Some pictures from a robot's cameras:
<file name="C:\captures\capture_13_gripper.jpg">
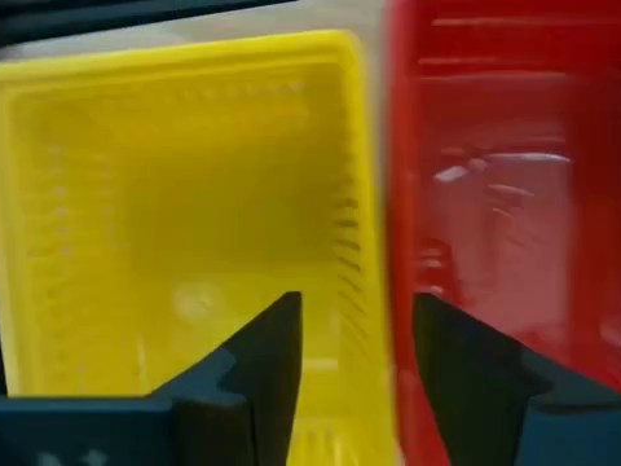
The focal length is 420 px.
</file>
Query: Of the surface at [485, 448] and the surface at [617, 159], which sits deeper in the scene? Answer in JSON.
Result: {"estimate": "surface at [617, 159]"}
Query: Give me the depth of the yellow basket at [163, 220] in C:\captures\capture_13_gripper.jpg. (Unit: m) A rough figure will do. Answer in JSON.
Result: {"estimate_m": 0.23}
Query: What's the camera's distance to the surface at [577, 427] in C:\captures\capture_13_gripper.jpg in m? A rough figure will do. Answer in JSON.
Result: {"estimate_m": 0.05}
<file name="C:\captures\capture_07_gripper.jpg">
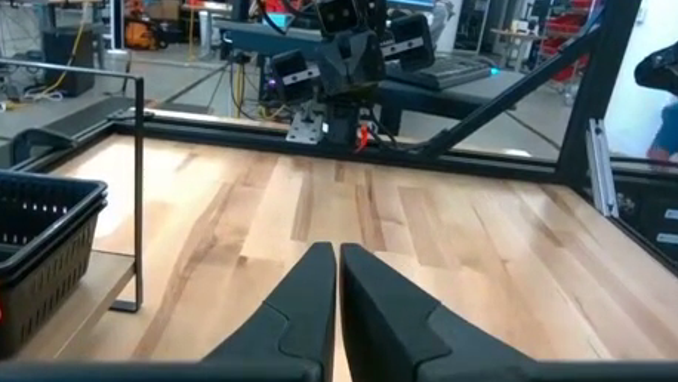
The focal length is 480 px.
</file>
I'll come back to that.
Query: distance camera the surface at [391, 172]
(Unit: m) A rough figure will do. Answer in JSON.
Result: {"estimate_m": 0.77}
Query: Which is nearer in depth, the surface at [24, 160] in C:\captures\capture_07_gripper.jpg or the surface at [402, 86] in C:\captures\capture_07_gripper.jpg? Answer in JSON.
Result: {"estimate": "surface at [24, 160] in C:\\captures\\capture_07_gripper.jpg"}
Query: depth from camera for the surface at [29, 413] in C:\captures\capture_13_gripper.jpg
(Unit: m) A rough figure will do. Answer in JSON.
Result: {"estimate_m": 0.03}
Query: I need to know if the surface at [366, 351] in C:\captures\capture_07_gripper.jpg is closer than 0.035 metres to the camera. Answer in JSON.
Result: {"estimate": false}
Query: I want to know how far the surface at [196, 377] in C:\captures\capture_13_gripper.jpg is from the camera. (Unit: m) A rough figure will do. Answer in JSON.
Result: {"estimate_m": 0.06}
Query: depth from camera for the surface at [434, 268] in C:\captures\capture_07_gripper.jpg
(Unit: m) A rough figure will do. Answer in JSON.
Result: {"estimate_m": 0.51}
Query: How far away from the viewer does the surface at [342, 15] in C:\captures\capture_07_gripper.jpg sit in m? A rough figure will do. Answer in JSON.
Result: {"estimate_m": 0.57}
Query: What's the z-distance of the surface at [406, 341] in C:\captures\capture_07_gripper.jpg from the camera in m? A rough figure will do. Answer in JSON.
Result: {"estimate_m": 0.06}
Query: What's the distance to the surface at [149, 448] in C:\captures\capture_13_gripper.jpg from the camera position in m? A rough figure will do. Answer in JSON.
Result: {"estimate_m": 0.04}
